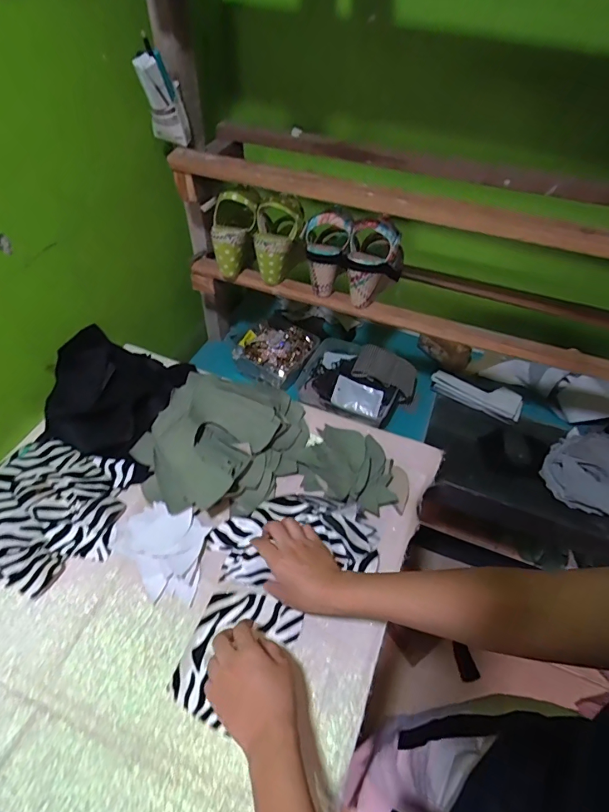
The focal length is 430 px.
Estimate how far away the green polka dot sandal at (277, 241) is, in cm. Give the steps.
Edge pixels: (282, 199), (270, 286)
Actual span ≈ 15.6 cm
Span in the image = √((282 - 270)² + (286 - 199)²) = 88 px
Distance from the camera = focal length × actual span / span in the image = 430 × 15.6 / 88 = 76.2 cm
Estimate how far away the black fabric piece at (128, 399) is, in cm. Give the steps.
Edge pixels: (56, 357), (168, 404)
Actual span ≈ 19.5 cm
Span in the image = √((168 - 56)² + (404 - 357)²) = 121 px
Distance from the camera = focal length × actual span / span in the image = 430 × 19.5 / 121 = 69.3 cm
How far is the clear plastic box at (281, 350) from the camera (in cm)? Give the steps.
Edge pixels: (286, 317), (248, 377)
Actual span ≈ 16.1 cm
Span in the image = √((286 - 248)² + (377 - 317)²) = 71 px
Distance from the camera = focal length × actual span / span in the image = 430 × 16.1 / 71 = 97.5 cm
